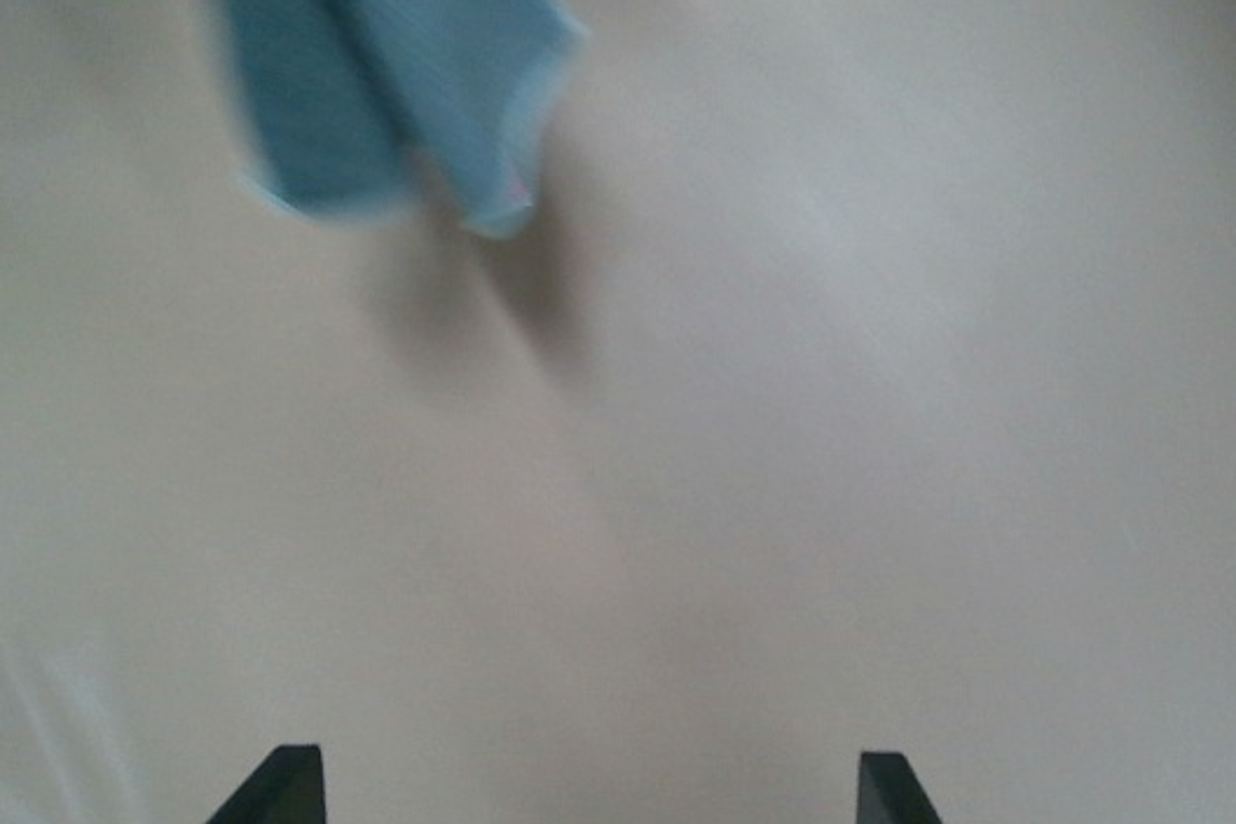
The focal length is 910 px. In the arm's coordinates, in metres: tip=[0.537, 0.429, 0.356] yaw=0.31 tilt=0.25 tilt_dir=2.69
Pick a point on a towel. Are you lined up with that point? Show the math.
Towel: at (399, 26)
Going straight down, the gripper lands at: (751, 580)
Error right in the picture ≈ -0.144 m
Error up in the picture ≈ 0.261 m
Picture right, in the arm's axes = (cos(yaw), sin(yaw)) = (cos(0.31), sin(0.31)) = (0.952, 0.305)
Picture up, in the arm's axes = (-sin(yaw), cos(yaw)) = (-0.305, 0.952)
Move = error right × picture right + error up × picture up = -0.144 × (0.952, 0.305) + 0.261 × (-0.305, 0.952) = (-0.217, 0.205) m
New position = tip + move = (0.537, 0.429) + (-0.217, 0.205) = (0.320, 0.634) m
Distance to move = √((-0.217)² + 0.205²) = 0.299 m
Lined up (within 0.02 m)? 0.299 ≥ 0.02, so no
